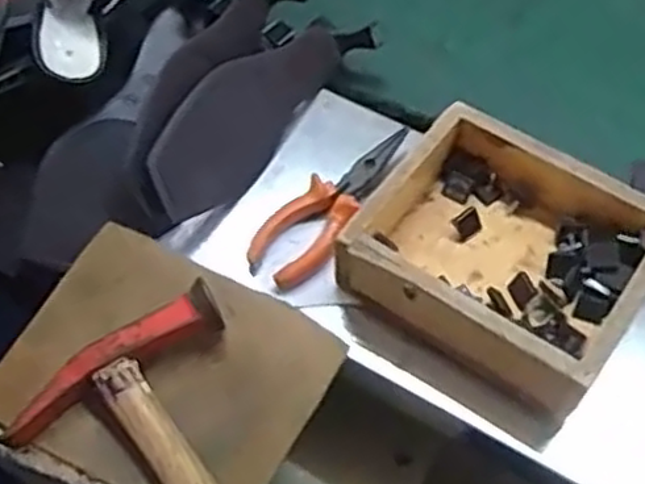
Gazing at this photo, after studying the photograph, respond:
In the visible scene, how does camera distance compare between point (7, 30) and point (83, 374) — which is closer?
point (83, 374)

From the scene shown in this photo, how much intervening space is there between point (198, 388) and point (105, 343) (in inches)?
2.43

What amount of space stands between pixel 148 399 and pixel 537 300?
26.0cm

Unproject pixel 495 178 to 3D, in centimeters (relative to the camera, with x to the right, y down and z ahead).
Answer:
(12.6, -4.6, 61.5)

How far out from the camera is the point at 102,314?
1.827 feet

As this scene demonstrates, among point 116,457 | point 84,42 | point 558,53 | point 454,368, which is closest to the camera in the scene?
point 116,457

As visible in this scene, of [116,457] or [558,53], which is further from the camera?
[558,53]

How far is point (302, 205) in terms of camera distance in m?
0.62

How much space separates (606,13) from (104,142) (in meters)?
0.44

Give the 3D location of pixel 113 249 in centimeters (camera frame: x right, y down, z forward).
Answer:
(-13.8, 0.5, 56.5)

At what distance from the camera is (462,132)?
1.996 ft

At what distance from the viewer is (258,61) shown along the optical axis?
63.1cm

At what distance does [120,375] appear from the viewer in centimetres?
50.5

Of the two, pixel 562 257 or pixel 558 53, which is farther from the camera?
pixel 558 53

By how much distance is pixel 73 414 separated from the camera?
522 millimetres

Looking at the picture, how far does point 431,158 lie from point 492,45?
201 millimetres

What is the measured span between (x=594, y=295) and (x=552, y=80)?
0.773 ft

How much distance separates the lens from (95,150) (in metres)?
0.60

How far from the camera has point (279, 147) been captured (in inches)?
25.89

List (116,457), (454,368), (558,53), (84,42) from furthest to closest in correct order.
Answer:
(558,53) > (84,42) > (454,368) > (116,457)

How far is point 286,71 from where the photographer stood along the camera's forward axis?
2.147 feet

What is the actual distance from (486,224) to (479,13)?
25.7cm

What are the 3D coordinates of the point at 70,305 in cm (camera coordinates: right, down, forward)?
(-16.4, 4.1, 55.5)
